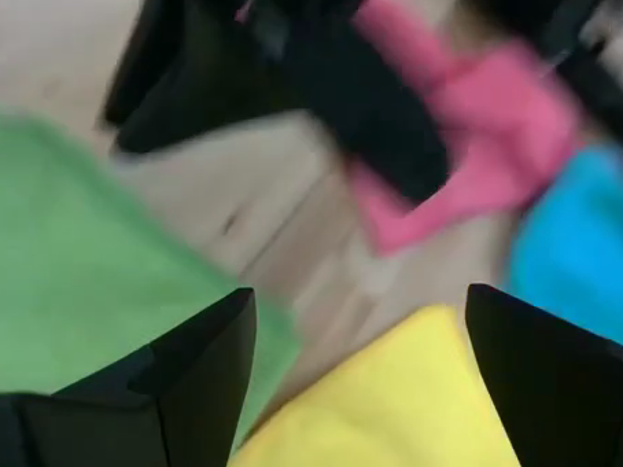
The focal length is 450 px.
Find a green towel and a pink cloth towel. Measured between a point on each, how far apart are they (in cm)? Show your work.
Green towel: at (34, 279), depth ≈ 19.6 cm
Pink cloth towel: at (498, 102), depth ≈ 33.1 cm
Difference across the image ≈ 28.6 cm
Depth difference = 33.1 - 19.6 = 13.5 cm
Total distance = √(difference across the image² + depth difference²) = √(28.6² + 13.5²) = 31.6 cm
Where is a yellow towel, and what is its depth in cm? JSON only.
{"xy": [398, 414], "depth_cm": 26.4}
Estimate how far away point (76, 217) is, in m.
0.212
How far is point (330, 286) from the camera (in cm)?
27.0
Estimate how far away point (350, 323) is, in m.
0.269
